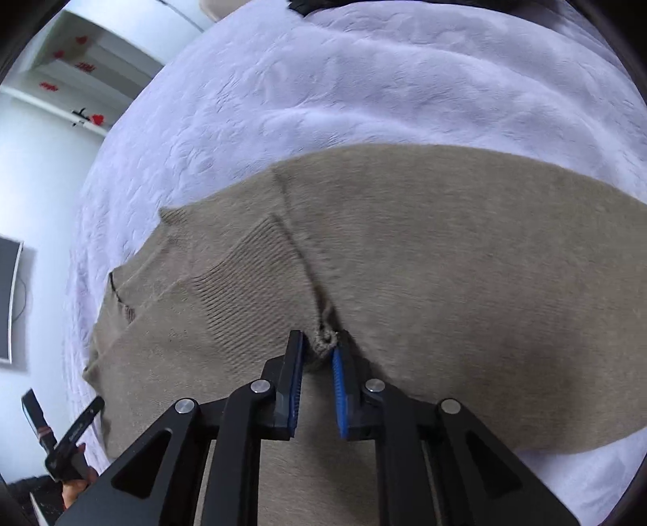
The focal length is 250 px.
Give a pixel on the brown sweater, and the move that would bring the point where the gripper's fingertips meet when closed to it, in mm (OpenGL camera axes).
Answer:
(465, 263), offset (62, 41, 36)

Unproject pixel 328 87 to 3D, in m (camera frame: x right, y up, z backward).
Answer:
(0.008, 0.148, -0.156)

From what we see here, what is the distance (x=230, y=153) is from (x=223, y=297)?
0.407 ft

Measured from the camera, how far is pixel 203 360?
0.140 m

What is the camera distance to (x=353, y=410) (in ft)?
0.221

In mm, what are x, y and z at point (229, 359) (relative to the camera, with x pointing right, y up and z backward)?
(-50, -49, -131)

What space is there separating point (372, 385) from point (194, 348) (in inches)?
4.85

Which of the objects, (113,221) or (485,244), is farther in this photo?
(113,221)

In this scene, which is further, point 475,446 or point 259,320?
point 259,320

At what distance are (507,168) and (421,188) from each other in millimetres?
49

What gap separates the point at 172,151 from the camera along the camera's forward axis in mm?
240

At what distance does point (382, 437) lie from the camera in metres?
0.056

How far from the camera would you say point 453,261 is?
9.4 centimetres

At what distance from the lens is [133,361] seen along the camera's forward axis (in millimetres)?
182

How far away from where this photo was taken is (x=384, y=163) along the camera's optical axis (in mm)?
117

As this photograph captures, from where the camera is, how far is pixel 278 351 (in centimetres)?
11.8

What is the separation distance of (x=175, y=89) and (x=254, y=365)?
57.0cm

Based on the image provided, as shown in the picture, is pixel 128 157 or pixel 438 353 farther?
pixel 128 157
